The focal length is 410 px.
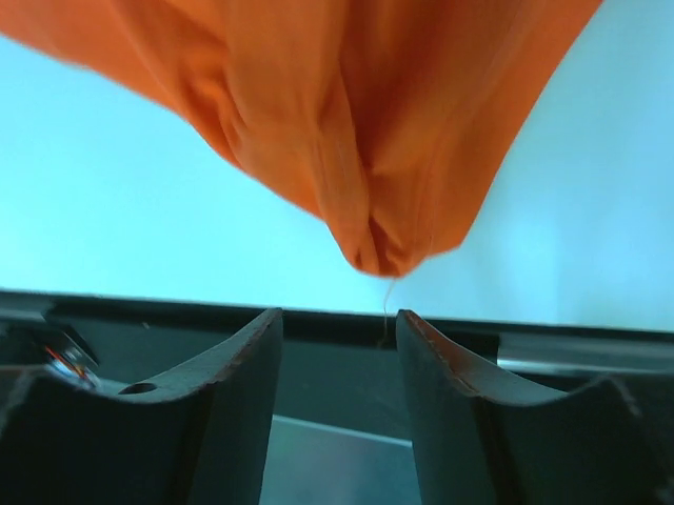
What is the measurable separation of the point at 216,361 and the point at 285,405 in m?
0.321

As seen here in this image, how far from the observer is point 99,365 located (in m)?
0.468

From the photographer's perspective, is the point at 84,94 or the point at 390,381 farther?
the point at 390,381

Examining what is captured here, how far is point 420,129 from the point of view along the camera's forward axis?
0.518 ft

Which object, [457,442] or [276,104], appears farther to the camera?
[276,104]

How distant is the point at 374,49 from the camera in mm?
147

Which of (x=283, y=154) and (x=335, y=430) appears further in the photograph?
(x=335, y=430)

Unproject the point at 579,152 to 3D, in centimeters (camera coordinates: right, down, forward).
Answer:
(10.4, -4.4, 17.2)

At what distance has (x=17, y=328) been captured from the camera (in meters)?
0.475

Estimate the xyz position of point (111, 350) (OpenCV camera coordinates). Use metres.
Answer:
(-0.245, 0.105, 0.436)

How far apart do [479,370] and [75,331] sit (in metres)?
0.473

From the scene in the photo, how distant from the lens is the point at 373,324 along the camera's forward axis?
285 mm

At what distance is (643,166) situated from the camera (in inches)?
6.59

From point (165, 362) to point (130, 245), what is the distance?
13.7 cm

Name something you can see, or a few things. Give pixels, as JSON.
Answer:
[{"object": "thin thread", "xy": [388, 295]}]

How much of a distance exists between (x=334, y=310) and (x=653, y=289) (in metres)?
0.187

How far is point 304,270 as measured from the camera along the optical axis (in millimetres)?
280

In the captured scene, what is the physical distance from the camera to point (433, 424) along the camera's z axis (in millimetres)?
94
